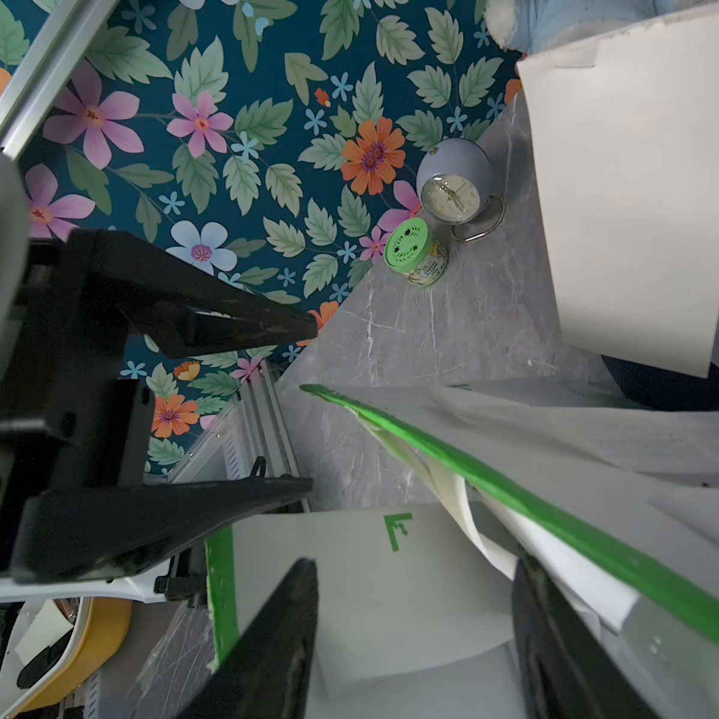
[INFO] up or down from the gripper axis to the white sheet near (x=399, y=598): down
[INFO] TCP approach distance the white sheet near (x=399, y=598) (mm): 56
